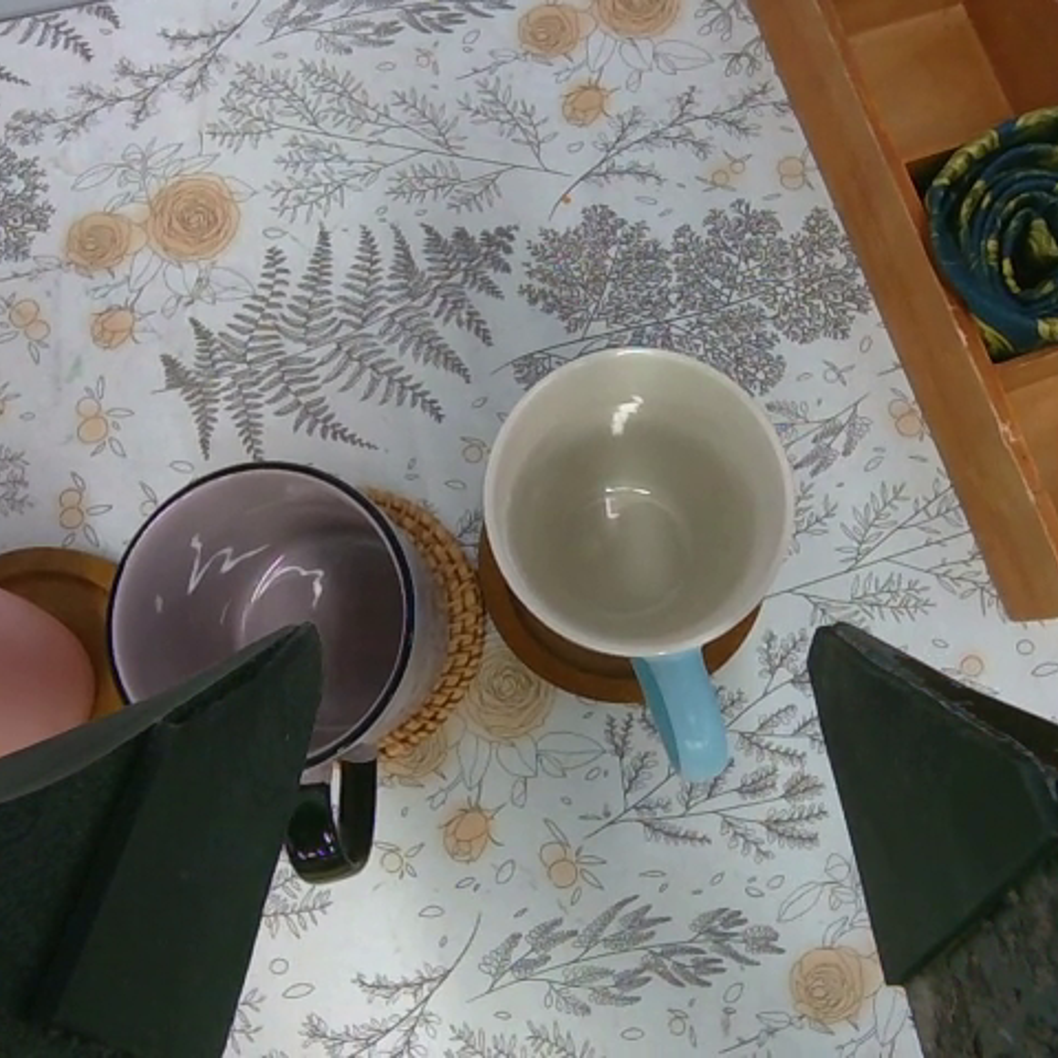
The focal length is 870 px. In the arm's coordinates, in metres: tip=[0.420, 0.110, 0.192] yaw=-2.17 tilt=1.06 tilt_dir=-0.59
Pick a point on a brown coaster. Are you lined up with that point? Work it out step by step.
Brown coaster: pixel (602, 677)
Going straight down, the gripper lands at: (582, 676)
Offset right in the picture ~ 0.007 m
Offset up in the picture ~ 0.000 m
Picture right, in the arm's axes = (cos(yaw), sin(yaw)) = (cos(-2.17), sin(-2.17)) = (-0.564, -0.826)
Picture up, in the arm's axes = (-sin(yaw), cos(yaw)) = (0.826, -0.564)
Move = offset right * picture right + offset up * picture up = 0.007 * (-0.564, -0.826) + 0.000 * (0.826, -0.564) = (-0.004, -0.006) m
Target = tip + move = (0.420, 0.110) + (-0.004, -0.006) = (0.416, 0.104) m
Distance to move = sqrt((-0.004)**2 + (-0.006)**2) = 0.007 m
Lined up (within 0.02 m)? 0.007 < 0.02, so yes
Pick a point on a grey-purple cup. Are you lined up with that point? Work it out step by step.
Grey-purple cup: pixel (261, 549)
Going straight down, the gripper lands at: (582, 676)
Offset right in the picture ~ -0.112 m
Offset up in the picture ~ 0.043 m
Picture right, in the arm's axes = (cos(yaw), sin(yaw)) = (cos(-2.17), sin(-2.17)) = (-0.564, -0.826)
Picture up, in the arm's axes = (-sin(yaw), cos(yaw)) = (0.826, -0.564)
Move = offset right * picture right + offset up * picture up = -0.112 * (-0.564, -0.826) + 0.043 * (0.826, -0.564) = (0.099, 0.068) m
Target = tip + move = (0.420, 0.110) + (0.099, 0.068) = (0.519, 0.178) m
Distance to move = sqrt(0.099**2 + 0.068**2) = 0.120 m
Lined up (within 0.02 m)? 0.120 >= 0.02, so no
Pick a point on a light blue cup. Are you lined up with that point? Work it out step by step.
Light blue cup: pixel (638, 483)
Going straight down, the gripper lands at: (582, 676)
Offset right in the picture ~ 0.021 m
Offset up in the picture ~ 0.071 m
Picture right, in the arm's axes = (cos(yaw), sin(yaw)) = (cos(-2.17), sin(-2.17)) = (-0.564, -0.826)
Picture up, in the arm's axes = (-sin(yaw), cos(yaw)) = (0.826, -0.564)
Move = offset right * picture right + offset up * picture up = 0.021 * (-0.564, -0.826) + 0.071 * (0.826, -0.564) = (0.047, -0.057) m
Target = tip + move = (0.420, 0.110) + (0.047, -0.057) = (0.467, 0.053) m
Distance to move = sqrt(0.047**2 + (-0.057)**2) = 0.074 m
Lined up (within 0.02 m)? 0.074 >= 0.02, so no
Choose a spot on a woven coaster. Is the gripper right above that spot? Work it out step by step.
Woven coaster: pixel (466, 640)
Going straight down, the gripper lands at: (582, 676)
Offset right in the picture ~ -0.045 m
Offset up in the picture ~ 0.014 m
Picture right, in the arm's axes = (cos(yaw), sin(yaw)) = (cos(-2.17), sin(-2.17)) = (-0.564, -0.826)
Picture up, in the arm's axes = (-sin(yaw), cos(yaw)) = (0.826, -0.564)
Move = offset right * picture right + offset up * picture up = -0.045 * (-0.564, -0.826) + 0.014 * (0.826, -0.564) = (0.037, 0.029) m
Target = tip + move = (0.420, 0.110) + (0.037, 0.029) = (0.457, 0.139) m
Distance to move = sqrt(0.037**2 + 0.029**2) = 0.047 m
Lined up (within 0.02 m)? 0.047 >= 0.02, so no
